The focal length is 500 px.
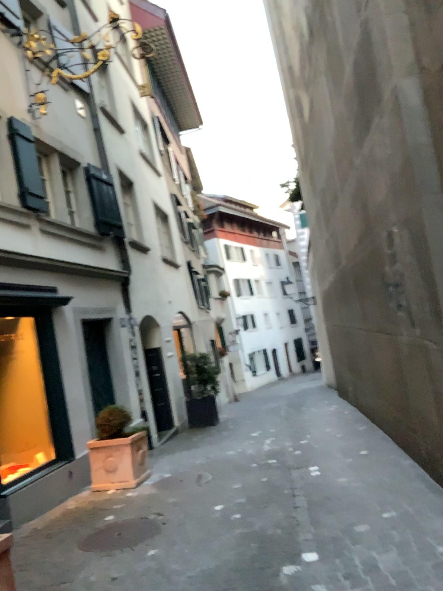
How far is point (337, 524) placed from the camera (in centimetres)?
350

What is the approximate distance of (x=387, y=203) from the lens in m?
3.81

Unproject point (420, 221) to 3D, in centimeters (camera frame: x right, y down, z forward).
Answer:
(126, -42, 312)

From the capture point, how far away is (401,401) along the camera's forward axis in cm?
458

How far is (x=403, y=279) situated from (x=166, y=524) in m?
2.77

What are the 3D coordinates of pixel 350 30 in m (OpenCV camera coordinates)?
(1.12, -2.22, 4.24)

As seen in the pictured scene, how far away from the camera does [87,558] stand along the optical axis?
11.8ft

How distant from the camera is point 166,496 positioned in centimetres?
495

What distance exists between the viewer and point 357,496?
3988mm

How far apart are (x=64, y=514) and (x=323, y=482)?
254 cm

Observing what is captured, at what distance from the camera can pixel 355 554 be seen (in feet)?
9.77

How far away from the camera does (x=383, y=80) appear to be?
11.1 ft

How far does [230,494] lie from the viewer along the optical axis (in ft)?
15.2

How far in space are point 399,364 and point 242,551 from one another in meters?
2.20

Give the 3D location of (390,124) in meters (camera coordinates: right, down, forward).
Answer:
(1.15, -1.12, 3.37)
